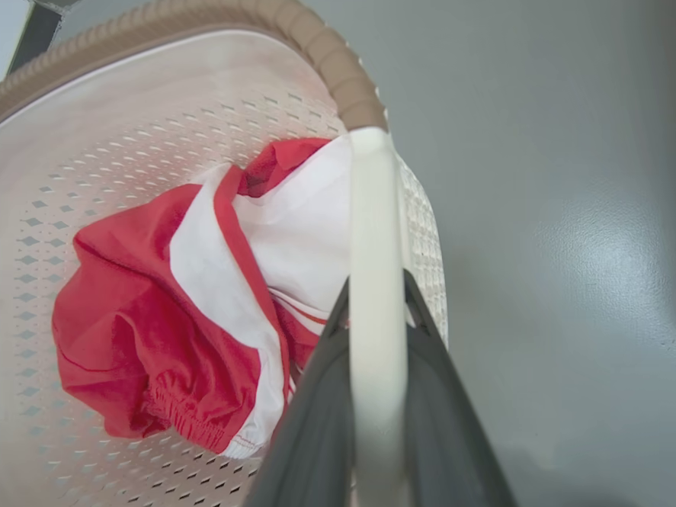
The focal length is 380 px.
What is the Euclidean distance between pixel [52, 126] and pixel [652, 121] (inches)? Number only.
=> 11.2
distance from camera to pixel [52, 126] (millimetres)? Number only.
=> 172
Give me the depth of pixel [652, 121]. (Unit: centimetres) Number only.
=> 16.9
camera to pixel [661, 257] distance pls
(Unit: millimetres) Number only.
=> 169
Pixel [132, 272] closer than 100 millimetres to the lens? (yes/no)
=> No
